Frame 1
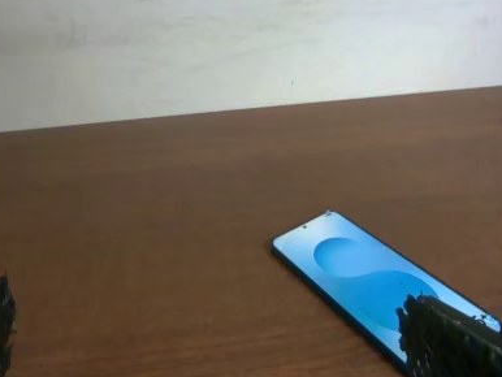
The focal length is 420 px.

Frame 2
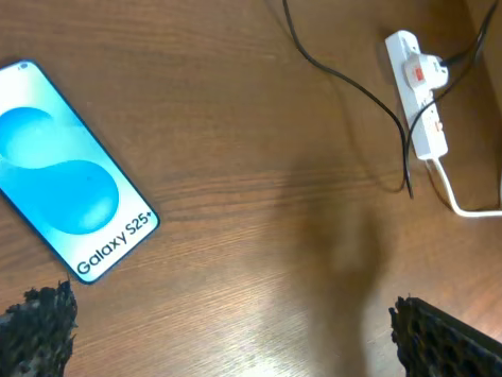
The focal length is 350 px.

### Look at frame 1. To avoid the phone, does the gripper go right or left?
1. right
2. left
2

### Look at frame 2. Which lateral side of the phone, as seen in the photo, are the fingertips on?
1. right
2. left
1

